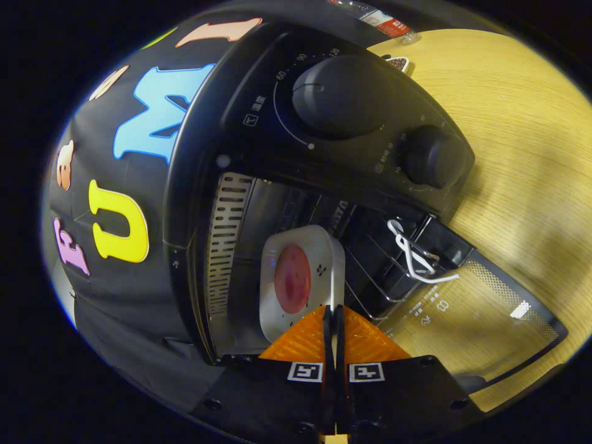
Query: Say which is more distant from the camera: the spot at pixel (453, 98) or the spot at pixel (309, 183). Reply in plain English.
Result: The spot at pixel (453, 98) is further.
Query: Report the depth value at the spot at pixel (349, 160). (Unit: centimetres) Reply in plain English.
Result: Maybe 7.5 centimeters.
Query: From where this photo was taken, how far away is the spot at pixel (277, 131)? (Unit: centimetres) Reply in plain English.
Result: That's 6.4 centimeters.
